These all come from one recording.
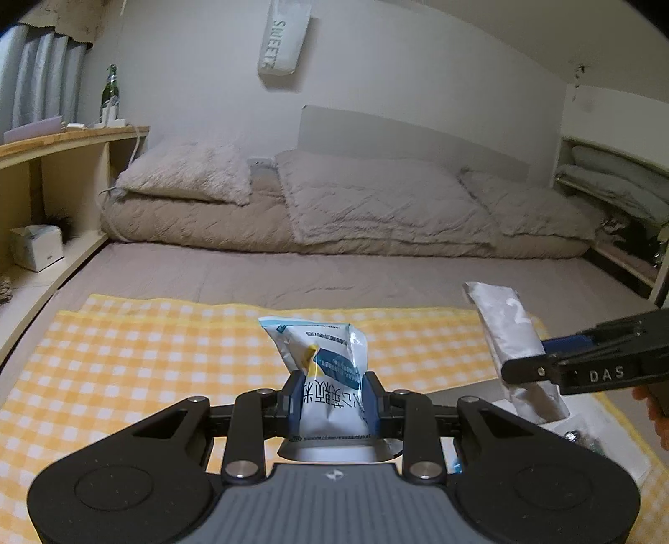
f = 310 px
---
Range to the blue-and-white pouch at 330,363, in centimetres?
14.7 cm.
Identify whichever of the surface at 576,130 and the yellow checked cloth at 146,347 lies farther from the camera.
The surface at 576,130.
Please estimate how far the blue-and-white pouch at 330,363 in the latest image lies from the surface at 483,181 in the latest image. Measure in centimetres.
130.9 cm.
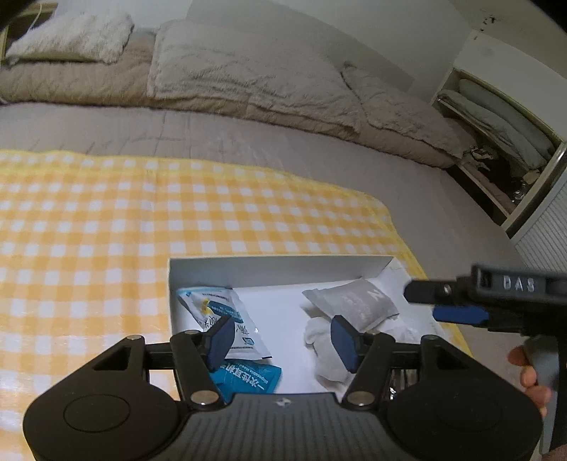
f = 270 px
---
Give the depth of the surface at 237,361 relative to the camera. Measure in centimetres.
21.5 cm.
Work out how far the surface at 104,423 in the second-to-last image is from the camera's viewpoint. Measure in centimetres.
27.3 cm.
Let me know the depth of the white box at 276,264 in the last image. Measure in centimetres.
29.0 cm.
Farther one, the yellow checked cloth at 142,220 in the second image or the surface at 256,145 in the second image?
The surface at 256,145 in the second image.
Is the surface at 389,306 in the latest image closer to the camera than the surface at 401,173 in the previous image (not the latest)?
Yes.
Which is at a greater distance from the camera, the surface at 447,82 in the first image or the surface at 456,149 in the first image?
The surface at 456,149 in the first image.
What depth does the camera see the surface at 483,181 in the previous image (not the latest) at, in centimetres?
114.7 cm.
